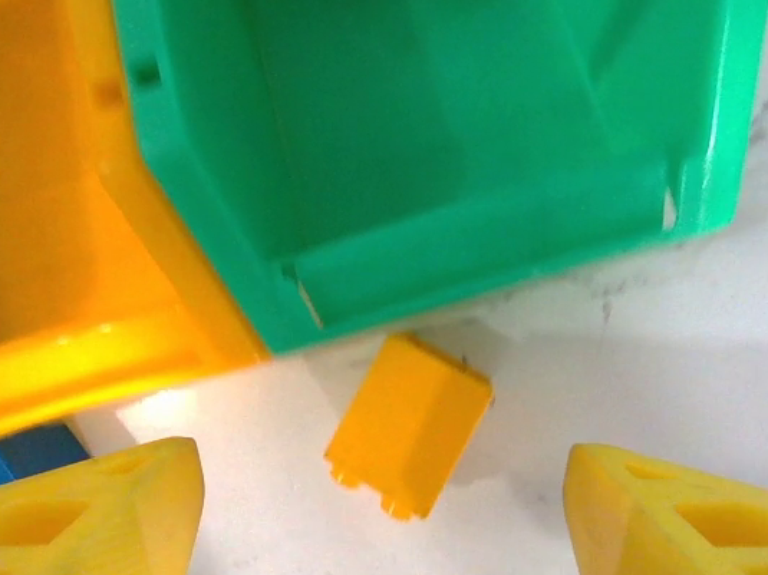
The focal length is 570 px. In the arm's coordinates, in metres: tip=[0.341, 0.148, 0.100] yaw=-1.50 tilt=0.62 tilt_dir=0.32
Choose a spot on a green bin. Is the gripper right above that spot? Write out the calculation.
Green bin: at (495, 121)
Spot straight below the gripper: (421, 427)
Error right in the picture ~ 0.022 m
Error up in the picture ~ 0.092 m
Picture right, in the arm's axes = (cos(yaw), sin(yaw)) = (cos(-1.50), sin(-1.50)) = (0.071, -0.997)
Picture up, in the arm's axes = (-sin(yaw), cos(yaw)) = (0.997, 0.071)
Move = error right * picture right + error up * picture up = 0.022 * (0.071, -0.997) + 0.092 * (0.997, 0.071) = (0.093, -0.015) m
New position = tip + move = (0.341, 0.148) + (0.093, -0.015) = (0.434, 0.133) m
Length of the move = sqrt(0.093**2 + (-0.015)**2) = 0.094 m
Lined up (within 0.02 m)? 0.094 >= 0.02, so no
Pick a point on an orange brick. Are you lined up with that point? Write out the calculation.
Orange brick: at (409, 426)
Spot straight below the gripper: (421, 427)
Error right in the picture ~ -0.003 m
Error up in the picture ~ 0.000 m
Picture right, in the arm's axes = (cos(yaw), sin(yaw)) = (cos(-1.50), sin(-1.50)) = (0.071, -0.997)
Picture up, in the arm's axes = (-sin(yaw), cos(yaw)) = (0.997, 0.071)
Move = error right * picture right + error up * picture up = -0.003 * (0.071, -0.997) + 0.000 * (0.997, 0.071) = (0.000, 0.003) m
New position = tip + move = (0.341, 0.148) + (0.000, 0.003) = (0.341, 0.151) m
Length of the move = sqrt(0.000**2 + 0.003**2) = 0.003 m
Lined up (within 0.02 m)? 0.003 < 0.02, so yes
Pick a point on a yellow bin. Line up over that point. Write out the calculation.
Yellow bin: at (7, 121)
Spot straight below the gripper: (421, 427)
Error right in the picture ~ -0.158 m
Error up in the picture ~ 0.104 m
Picture right, in the arm's axes = (cos(yaw), sin(yaw)) = (cos(-1.50), sin(-1.50)) = (0.071, -0.997)
Picture up, in the arm's axes = (-sin(yaw), cos(yaw)) = (0.997, 0.071)
Move = error right * picture right + error up * picture up = -0.158 * (0.071, -0.997) + 0.104 * (0.997, 0.071) = (0.092, 0.165) m
New position = tip + move = (0.341, 0.148) + (0.092, 0.165) = (0.433, 0.313) m
Length of the move = sqrt(0.092**2 + 0.165**2) = 0.189 m
Already lined up (within 0.02 m)? 0.189 >= 0.02, so no
